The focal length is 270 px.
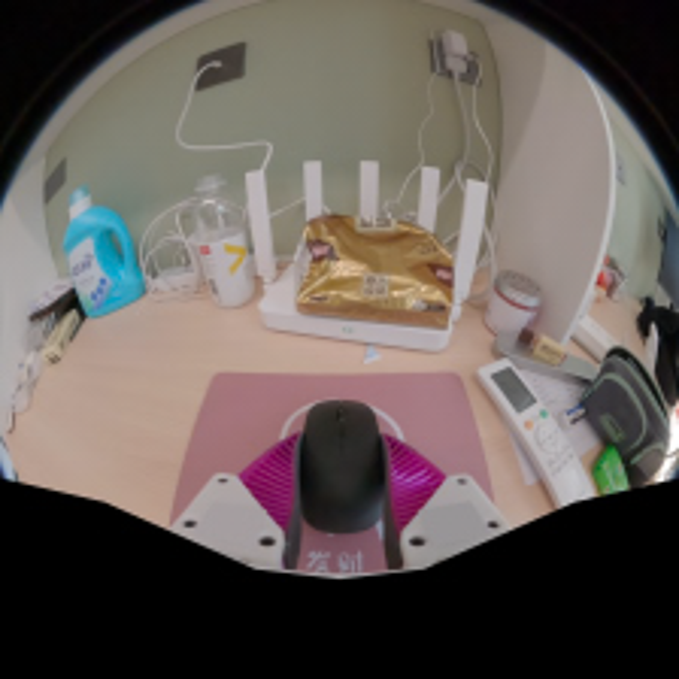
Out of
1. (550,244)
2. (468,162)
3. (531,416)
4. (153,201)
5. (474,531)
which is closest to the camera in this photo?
(474,531)

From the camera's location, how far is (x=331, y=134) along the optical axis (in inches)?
12.24

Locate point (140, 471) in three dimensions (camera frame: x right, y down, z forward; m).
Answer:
(-0.188, 0.126, 0.170)

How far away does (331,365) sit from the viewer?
273 millimetres

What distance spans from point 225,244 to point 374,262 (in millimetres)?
181

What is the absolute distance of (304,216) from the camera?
1.320 feet

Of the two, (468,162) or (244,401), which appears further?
(468,162)

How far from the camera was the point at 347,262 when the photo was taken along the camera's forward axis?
0.852 feet

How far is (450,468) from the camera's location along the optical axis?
0.183 m

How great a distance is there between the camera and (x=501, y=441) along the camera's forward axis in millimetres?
195

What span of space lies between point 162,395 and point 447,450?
291 mm

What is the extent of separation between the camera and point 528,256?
298 millimetres

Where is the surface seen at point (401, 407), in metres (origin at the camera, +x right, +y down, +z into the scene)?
(0.056, 0.063, 0.231)

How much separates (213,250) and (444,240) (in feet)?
1.223

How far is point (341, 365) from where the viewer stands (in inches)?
10.74

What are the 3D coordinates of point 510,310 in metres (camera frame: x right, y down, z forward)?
(0.203, -0.033, 0.267)

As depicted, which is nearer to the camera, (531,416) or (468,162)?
(531,416)

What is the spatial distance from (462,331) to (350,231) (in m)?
0.184

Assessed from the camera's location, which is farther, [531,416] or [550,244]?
[550,244]

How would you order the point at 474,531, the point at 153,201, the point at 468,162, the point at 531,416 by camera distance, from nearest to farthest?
the point at 474,531 → the point at 531,416 → the point at 468,162 → the point at 153,201

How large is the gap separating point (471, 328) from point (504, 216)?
0.719 ft

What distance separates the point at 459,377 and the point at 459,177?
0.322m

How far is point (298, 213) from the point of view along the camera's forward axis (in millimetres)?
399
